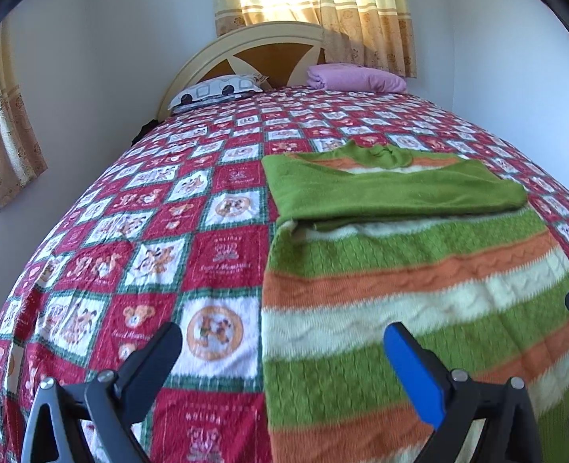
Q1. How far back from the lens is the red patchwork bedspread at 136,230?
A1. 32.9 cm

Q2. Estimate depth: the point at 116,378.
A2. 5.7 cm

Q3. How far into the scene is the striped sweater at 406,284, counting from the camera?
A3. 18.9 cm

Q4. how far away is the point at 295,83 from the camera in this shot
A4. 155.5 cm

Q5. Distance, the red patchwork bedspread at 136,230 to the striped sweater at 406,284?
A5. 36.7 cm

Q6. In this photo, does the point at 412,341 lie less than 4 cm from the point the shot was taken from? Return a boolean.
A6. false

